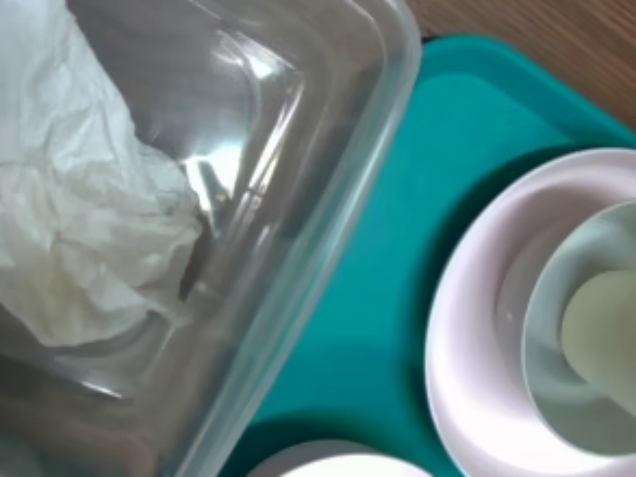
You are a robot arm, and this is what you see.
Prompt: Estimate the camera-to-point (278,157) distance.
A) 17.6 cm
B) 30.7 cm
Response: B

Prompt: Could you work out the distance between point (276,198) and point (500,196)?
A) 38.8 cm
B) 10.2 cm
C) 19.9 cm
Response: B

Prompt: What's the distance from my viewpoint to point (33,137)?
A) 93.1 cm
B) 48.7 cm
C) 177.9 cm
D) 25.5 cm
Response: D

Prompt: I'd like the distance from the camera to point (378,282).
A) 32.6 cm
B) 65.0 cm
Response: A

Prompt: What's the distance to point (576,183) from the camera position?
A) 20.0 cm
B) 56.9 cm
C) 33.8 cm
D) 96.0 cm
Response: C

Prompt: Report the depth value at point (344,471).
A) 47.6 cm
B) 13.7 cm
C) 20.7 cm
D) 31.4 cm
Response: D

